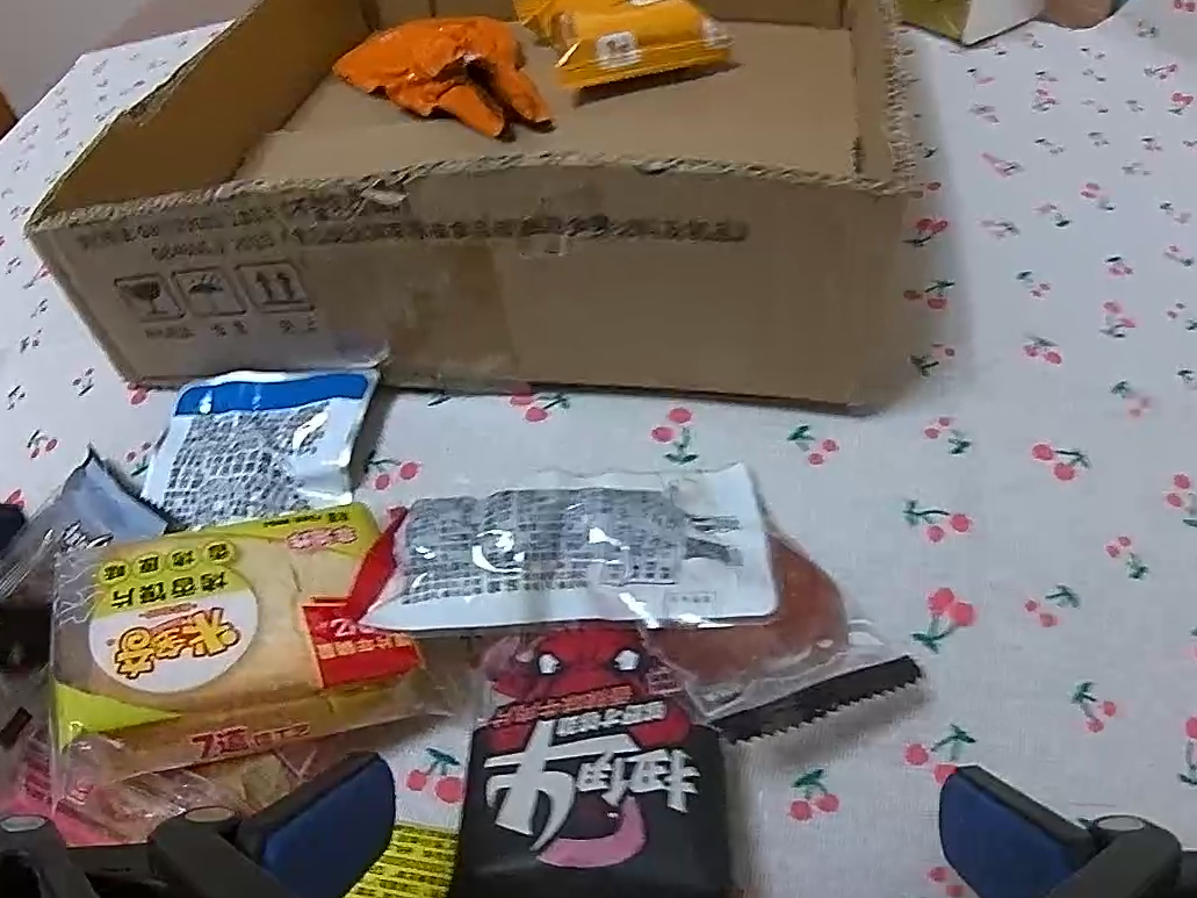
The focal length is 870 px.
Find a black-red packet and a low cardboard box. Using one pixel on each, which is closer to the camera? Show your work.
Black-red packet: at (600, 817), depth ≈ 15.8 cm
Low cardboard box: at (513, 282), depth ≈ 20.4 cm
Compare the depths: 15.8 < 20.4
Answer: black-red packet
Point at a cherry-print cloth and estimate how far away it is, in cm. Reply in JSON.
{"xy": [1163, 468], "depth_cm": 22.3}
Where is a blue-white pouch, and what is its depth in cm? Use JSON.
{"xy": [268, 439], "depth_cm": 22.9}
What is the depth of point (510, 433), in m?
0.24
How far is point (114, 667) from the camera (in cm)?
15.3
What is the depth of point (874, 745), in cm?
18.8
